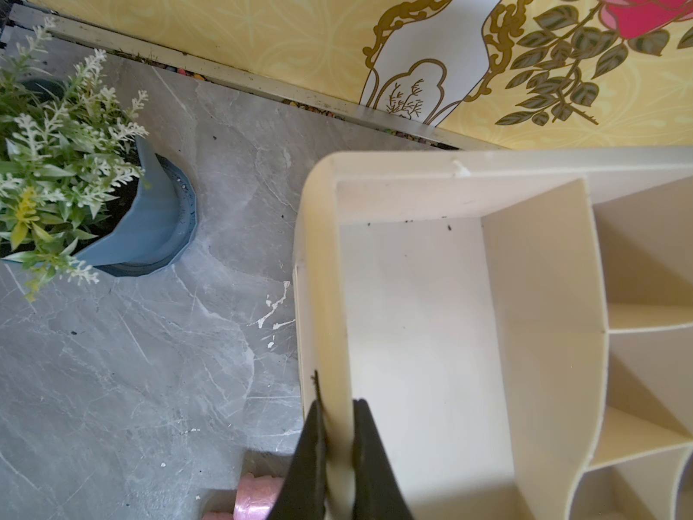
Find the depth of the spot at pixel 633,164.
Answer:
12.2 cm.
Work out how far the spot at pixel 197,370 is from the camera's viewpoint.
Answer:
32.3 cm.
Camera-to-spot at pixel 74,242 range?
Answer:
17.4 cm.
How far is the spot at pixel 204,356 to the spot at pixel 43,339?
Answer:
16.3 cm.
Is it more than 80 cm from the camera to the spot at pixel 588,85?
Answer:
No.
